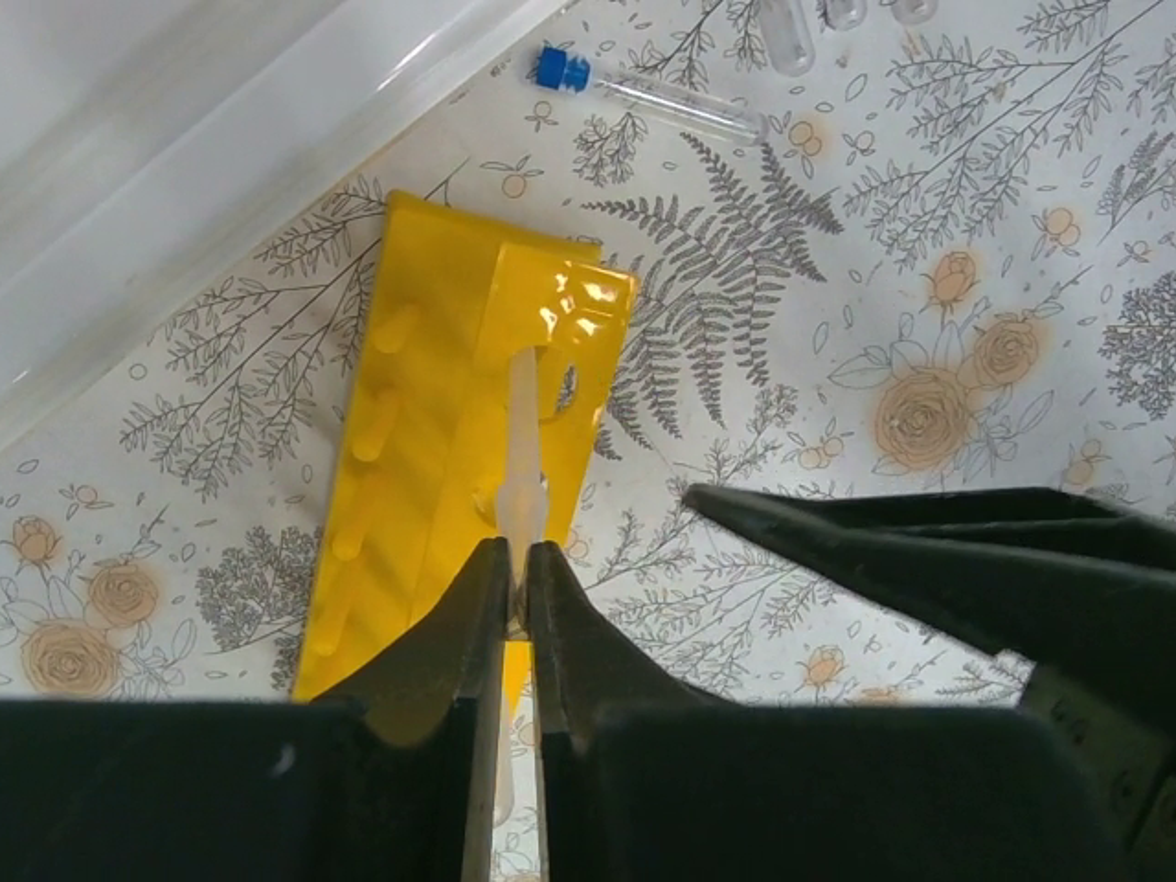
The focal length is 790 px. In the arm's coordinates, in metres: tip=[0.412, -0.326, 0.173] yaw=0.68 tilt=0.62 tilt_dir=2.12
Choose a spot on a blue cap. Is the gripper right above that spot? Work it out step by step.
Blue cap: pixel (563, 68)
Going straight down, the gripper lands at: (498, 450)
Offset right in the picture ≈ 0.027 m
Offset up in the picture ≈ 0.113 m
Picture right, in the arm's axes = (cos(yaw), sin(yaw)) = (cos(0.68), sin(0.68)) = (0.778, 0.629)
Picture up, in the arm's axes = (-sin(yaw), cos(yaw)) = (-0.629, 0.778)
Move = offset right × picture right + offset up × picture up = 0.027 × (0.778, 0.629) + 0.113 × (-0.629, 0.778) = (-0.050, 0.105) m
Target = tip + move = (0.412, -0.326) + (-0.050, 0.105) = (0.362, -0.221) m
Distance to move = √((-0.050)² + 0.105²) = 0.116 m
Lined up (within 0.02 m)? 0.116 ≥ 0.02, so no
